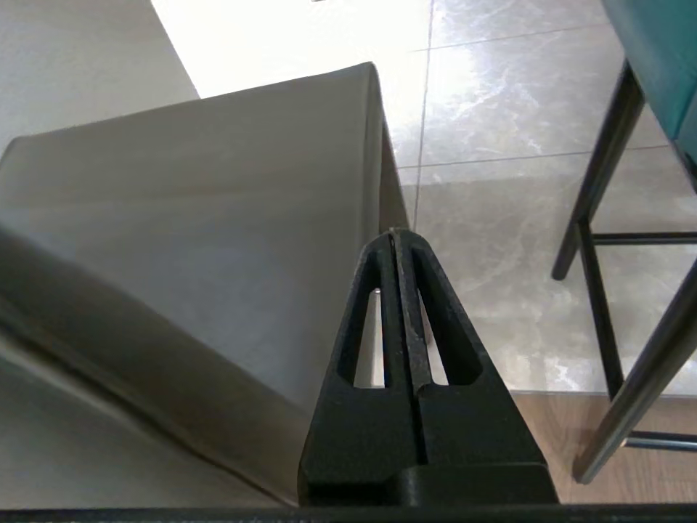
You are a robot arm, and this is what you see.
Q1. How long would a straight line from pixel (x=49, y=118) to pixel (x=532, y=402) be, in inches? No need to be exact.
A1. 36 inches

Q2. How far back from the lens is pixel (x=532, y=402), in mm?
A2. 770 millimeters

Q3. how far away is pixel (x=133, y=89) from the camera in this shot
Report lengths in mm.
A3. 925 millimeters

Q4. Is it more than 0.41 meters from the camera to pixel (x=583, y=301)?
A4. yes

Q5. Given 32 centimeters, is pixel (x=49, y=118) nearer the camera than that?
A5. no

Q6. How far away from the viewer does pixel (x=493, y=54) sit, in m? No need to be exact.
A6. 1.47 meters

